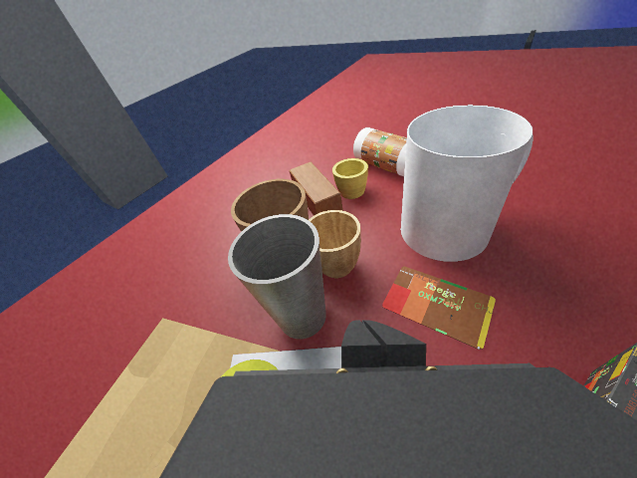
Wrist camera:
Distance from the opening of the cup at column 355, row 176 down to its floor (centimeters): 3.2 cm
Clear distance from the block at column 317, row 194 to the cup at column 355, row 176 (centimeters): 0.9 cm
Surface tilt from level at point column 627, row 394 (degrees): 0°
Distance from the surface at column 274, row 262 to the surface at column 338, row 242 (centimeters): 9.1 cm
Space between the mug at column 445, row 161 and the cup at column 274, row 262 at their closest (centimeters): 10.6 cm
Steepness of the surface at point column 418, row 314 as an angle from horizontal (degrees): 0°
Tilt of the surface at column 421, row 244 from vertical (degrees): 0°
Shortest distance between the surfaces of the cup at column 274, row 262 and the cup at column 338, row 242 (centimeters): 1.2 cm
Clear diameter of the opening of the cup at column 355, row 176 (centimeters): 3.8 cm
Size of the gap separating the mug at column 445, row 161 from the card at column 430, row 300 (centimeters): 2.2 cm
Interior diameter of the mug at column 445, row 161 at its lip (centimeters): 9.1 cm
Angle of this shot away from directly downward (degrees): 45°
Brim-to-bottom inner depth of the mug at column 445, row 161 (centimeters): 11.3 cm
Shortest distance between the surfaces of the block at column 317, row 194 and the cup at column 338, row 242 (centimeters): 4.7 cm
